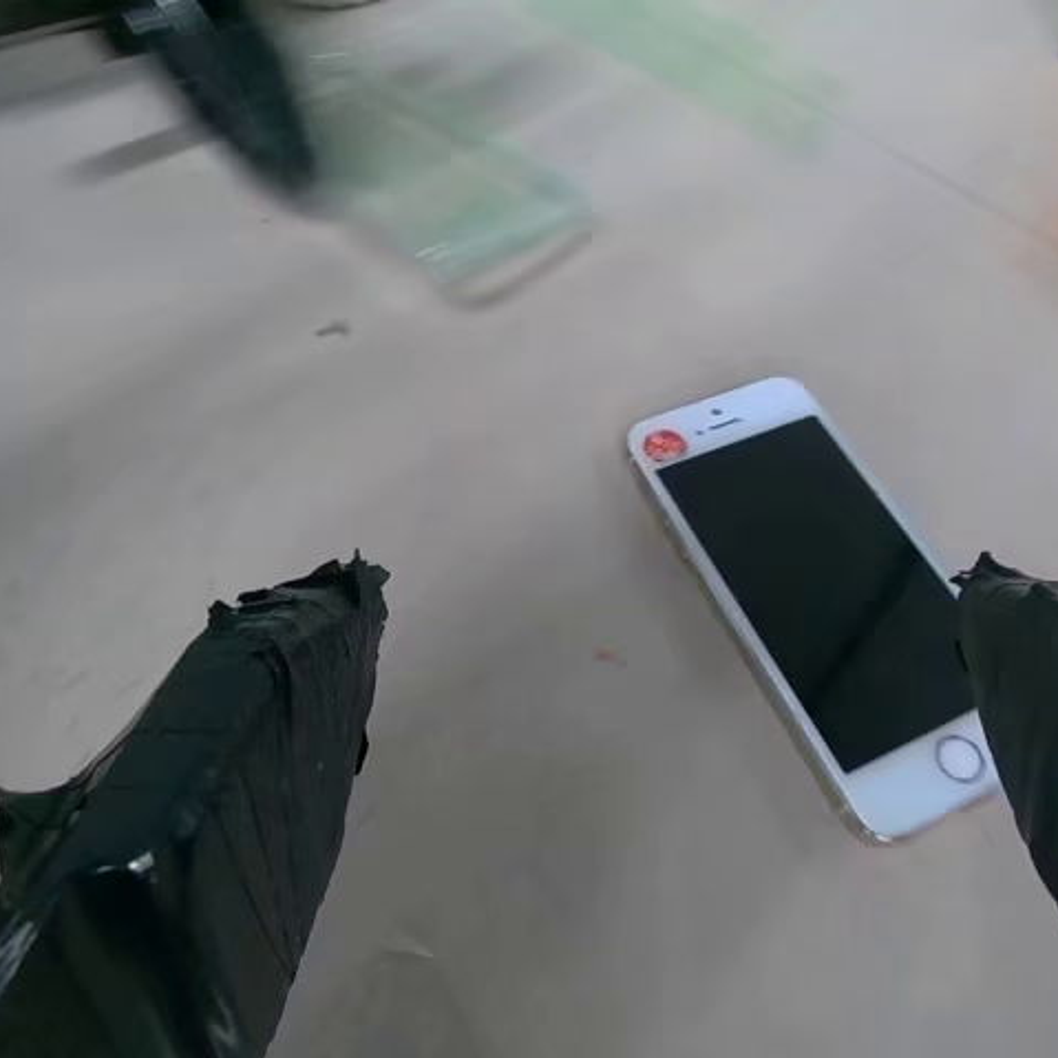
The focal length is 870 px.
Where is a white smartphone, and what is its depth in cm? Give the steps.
Pixel: (824, 595)
Edge pixels: (716, 396), (962, 807)
Apparent span = √((962 - 716)² + (807 - 396)²) = 479 px
Actual span ≈ 11.7 cm
Depth = focal length · actual span / apparent span = 870 · 11.7 / 479 = 21.3 cm
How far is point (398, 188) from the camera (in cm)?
28.3
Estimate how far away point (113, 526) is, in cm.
20.9
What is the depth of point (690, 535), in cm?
21.2
